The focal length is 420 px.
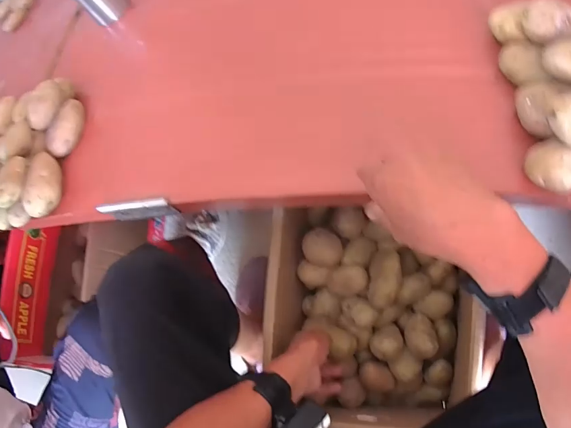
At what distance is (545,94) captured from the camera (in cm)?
34.7

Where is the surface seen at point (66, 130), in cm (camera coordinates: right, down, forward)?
(-31.2, -13.1, 53.1)

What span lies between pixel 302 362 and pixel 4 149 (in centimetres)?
52.2

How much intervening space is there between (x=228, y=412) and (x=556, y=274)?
12.21 inches

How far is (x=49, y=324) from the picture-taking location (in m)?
0.830

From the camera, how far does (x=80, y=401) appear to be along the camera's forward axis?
1.509ft

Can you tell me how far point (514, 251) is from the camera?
23.3 cm

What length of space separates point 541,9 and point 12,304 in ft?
3.369

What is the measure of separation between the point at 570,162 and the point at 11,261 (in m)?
0.979

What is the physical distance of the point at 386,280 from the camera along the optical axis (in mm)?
566

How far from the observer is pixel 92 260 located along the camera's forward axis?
64.7 centimetres

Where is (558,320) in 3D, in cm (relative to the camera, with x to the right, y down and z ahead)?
(17.6, 6.2, 21.9)

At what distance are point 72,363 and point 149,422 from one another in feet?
0.502

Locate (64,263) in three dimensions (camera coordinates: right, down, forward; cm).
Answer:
(-52.7, 9.6, 88.3)

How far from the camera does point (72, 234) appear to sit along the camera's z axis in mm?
917

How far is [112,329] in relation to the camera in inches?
15.12

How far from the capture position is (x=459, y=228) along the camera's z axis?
0.820ft

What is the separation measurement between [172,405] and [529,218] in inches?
28.51
